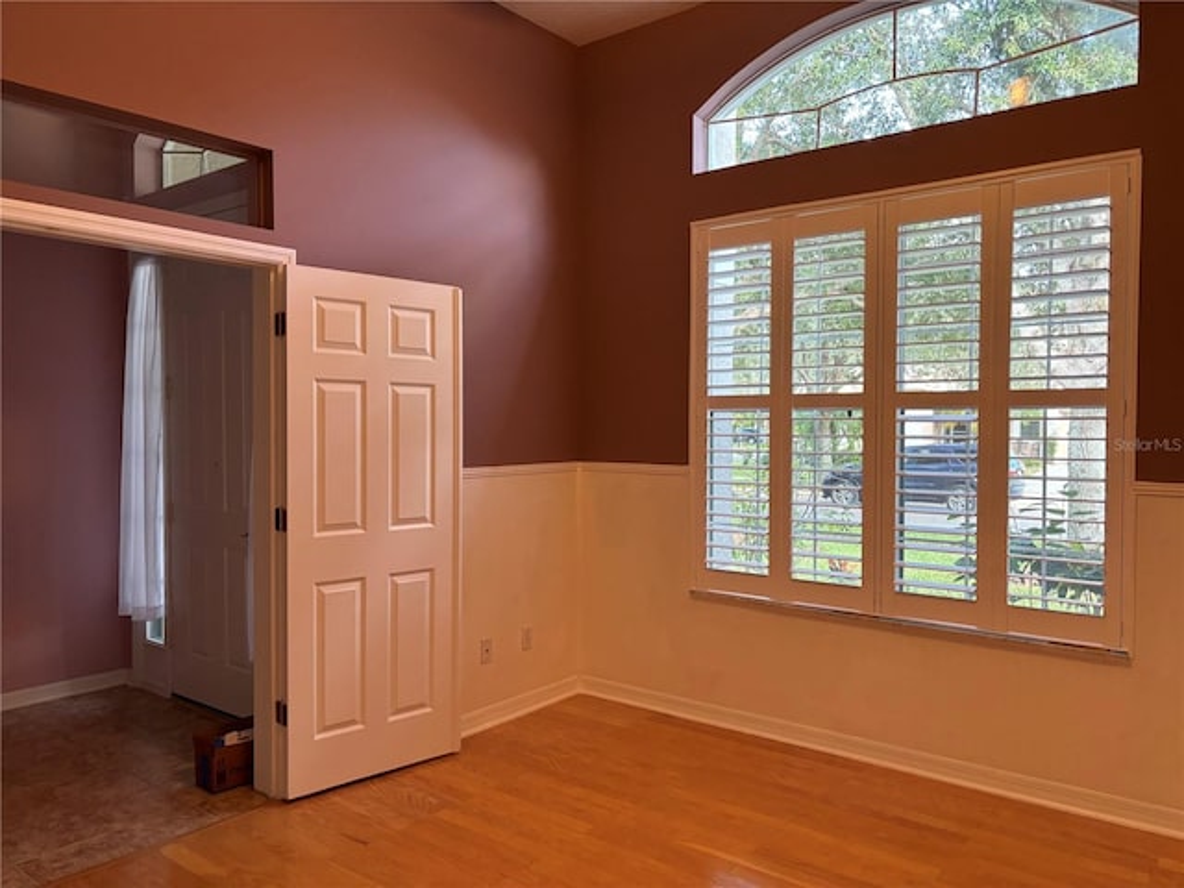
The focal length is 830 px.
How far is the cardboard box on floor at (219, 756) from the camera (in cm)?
328.9
